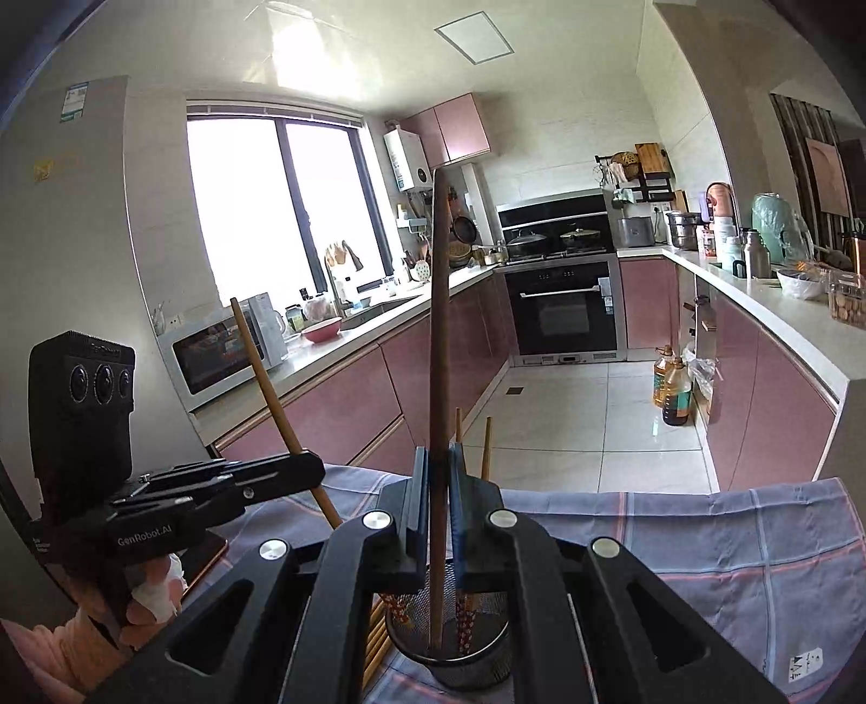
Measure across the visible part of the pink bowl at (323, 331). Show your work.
Real size: about 15.0 cm
Opposite edges: (305, 338), (340, 324)
Apparent size = sqrt((340 - 305)^2 + (338 - 324)^2) = 38 px
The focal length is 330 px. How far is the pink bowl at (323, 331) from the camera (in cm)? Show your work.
Depth = focal length * real size / apparent size = 330 * 15.0 / 38 = 130.3 cm
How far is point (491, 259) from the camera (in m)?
2.573
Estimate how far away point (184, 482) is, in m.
0.139
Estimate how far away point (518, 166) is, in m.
2.349
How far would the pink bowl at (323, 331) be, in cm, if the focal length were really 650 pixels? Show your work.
Depth = focal length * real size / apparent size = 650 * 15.0 / 38 = 256.6 cm
